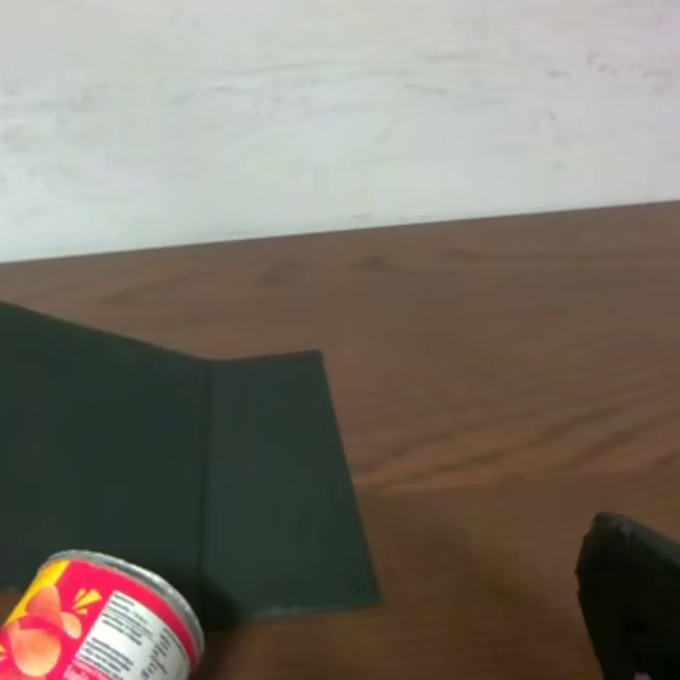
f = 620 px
In tool terms, how much left/right and up/down until the tool tip points at the can?
=> left: 5.6 centimetres, down: 9.0 centimetres
What's the distance to the can from the camera position?
=> 19.2 centimetres
